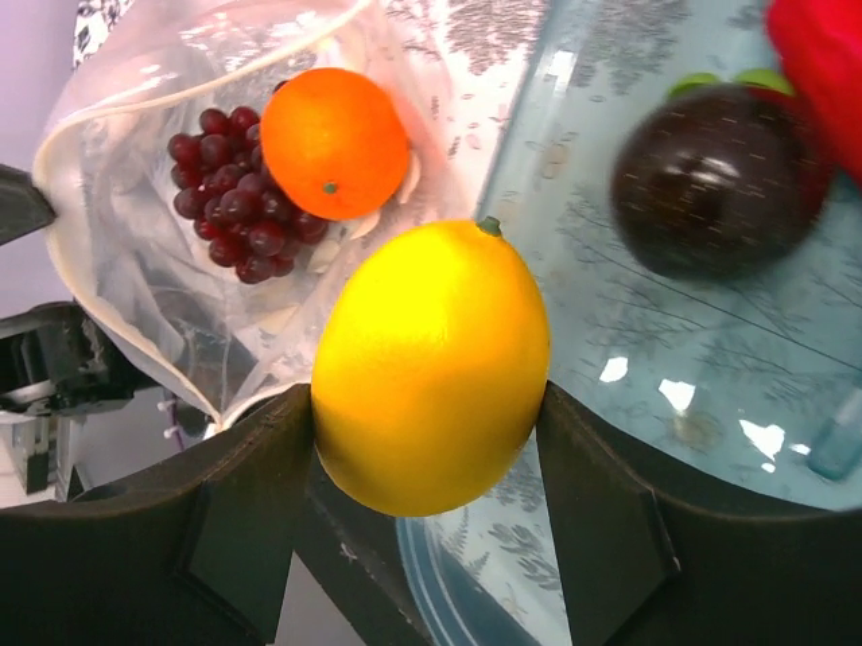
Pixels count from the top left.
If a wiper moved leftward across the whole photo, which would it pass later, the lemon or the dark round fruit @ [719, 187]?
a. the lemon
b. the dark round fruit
a
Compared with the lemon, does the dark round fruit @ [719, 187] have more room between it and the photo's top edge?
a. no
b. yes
a
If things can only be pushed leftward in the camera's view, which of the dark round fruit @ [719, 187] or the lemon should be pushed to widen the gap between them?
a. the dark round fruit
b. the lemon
b
